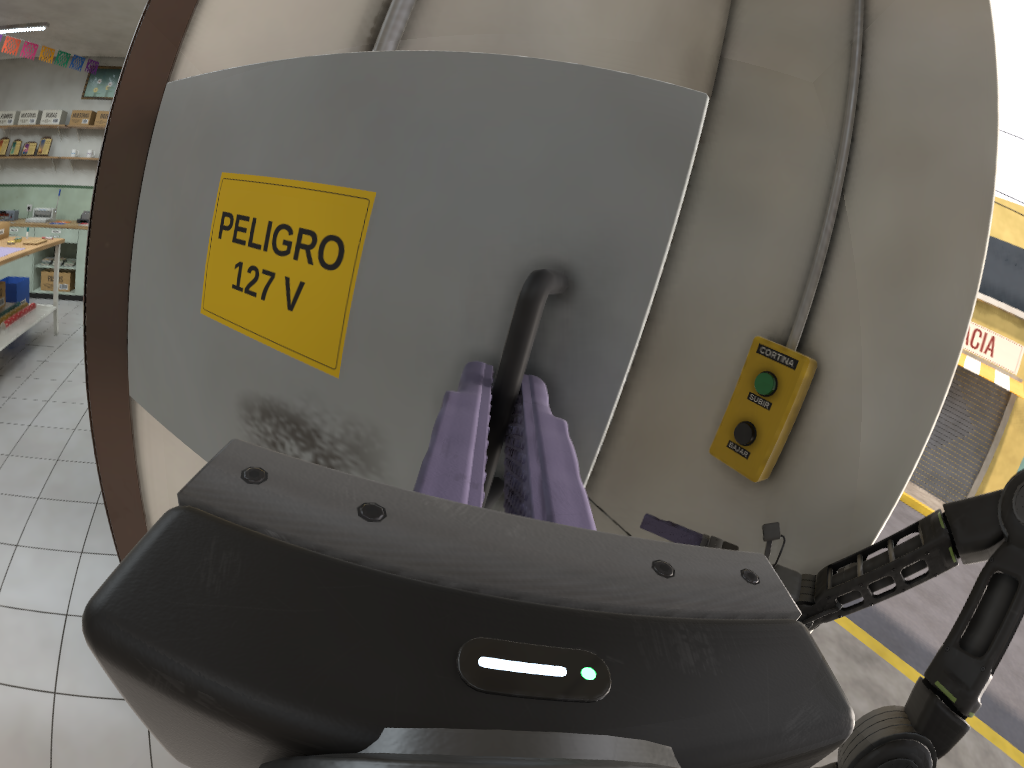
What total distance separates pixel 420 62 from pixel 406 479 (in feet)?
0.711

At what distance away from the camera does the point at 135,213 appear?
0.342 meters

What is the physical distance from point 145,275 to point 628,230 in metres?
0.379

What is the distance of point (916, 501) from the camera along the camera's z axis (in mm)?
4428

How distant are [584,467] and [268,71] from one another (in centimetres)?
30.4

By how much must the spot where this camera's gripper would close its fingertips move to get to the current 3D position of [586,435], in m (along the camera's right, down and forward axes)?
(0.038, 0.018, 0.007)

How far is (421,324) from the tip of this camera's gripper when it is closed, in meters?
0.054

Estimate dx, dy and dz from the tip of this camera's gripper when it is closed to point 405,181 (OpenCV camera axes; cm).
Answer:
(-4.6, -10.1, 0.9)

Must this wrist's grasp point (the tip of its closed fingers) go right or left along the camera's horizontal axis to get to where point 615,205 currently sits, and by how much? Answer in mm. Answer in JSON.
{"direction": "right", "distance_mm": 48}

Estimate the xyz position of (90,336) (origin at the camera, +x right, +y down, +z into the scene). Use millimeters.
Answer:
(-496, -56, 356)

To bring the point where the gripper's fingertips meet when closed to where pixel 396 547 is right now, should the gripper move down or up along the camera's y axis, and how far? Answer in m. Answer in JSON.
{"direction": "down", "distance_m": 0.019}

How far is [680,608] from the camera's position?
6.2 centimetres

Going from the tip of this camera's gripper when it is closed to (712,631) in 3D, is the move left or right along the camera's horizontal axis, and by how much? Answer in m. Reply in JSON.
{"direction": "right", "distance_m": 0.036}

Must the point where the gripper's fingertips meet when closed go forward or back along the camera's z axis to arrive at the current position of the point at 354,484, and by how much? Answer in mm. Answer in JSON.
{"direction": "back", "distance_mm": 115}

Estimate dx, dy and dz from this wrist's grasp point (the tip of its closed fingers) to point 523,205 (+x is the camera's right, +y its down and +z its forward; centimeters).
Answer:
(1.0, -8.1, -0.5)

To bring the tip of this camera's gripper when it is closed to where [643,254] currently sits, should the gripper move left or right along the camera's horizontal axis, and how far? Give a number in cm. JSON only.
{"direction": "right", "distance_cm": 5.8}

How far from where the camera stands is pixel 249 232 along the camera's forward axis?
23.2 centimetres

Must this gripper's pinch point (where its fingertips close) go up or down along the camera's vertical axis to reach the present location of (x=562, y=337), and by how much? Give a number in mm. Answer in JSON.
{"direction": "up", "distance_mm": 24}

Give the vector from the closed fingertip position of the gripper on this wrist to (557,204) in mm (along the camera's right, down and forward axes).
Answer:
(24, -80, -10)

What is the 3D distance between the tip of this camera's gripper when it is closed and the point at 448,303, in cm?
5.0
